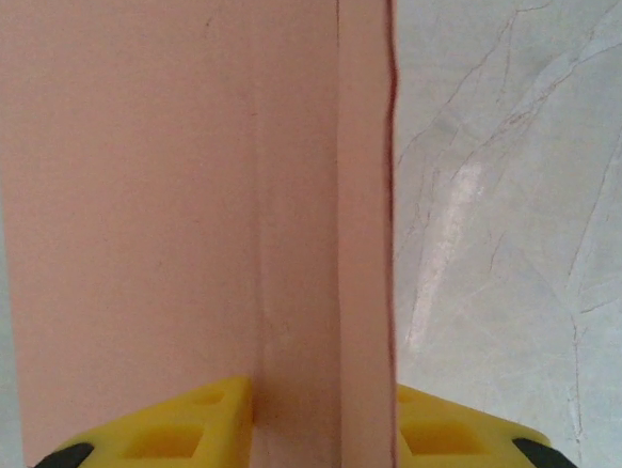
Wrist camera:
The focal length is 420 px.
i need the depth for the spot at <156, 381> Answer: 102 mm
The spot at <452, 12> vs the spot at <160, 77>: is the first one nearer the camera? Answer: No
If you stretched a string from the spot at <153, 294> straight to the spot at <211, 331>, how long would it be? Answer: 18 mm
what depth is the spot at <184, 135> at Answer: 95 mm
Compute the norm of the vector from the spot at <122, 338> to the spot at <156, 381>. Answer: 14 mm
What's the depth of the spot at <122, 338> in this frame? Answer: 105 mm
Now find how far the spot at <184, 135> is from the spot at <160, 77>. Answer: 15 mm
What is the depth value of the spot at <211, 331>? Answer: 95 mm
